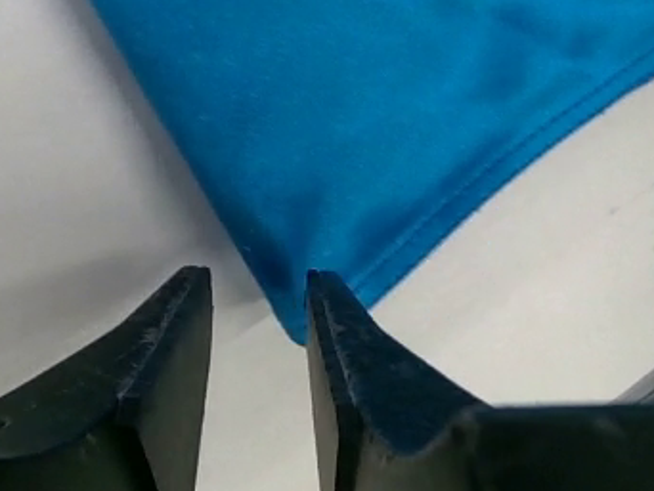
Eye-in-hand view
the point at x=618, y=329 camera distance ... 25.6 centimetres
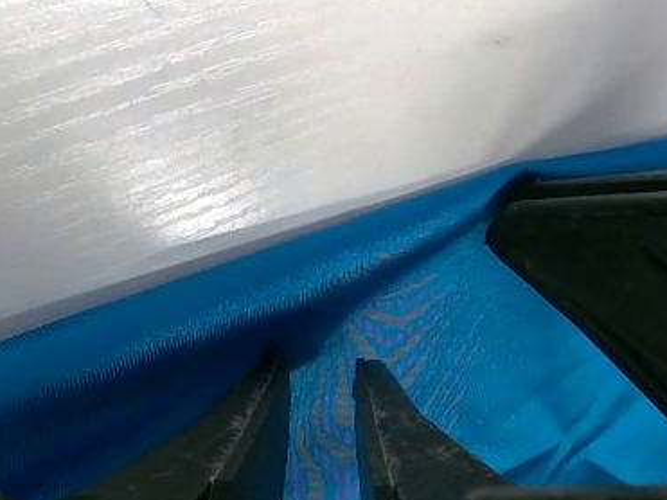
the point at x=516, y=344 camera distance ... 19.8 centimetres
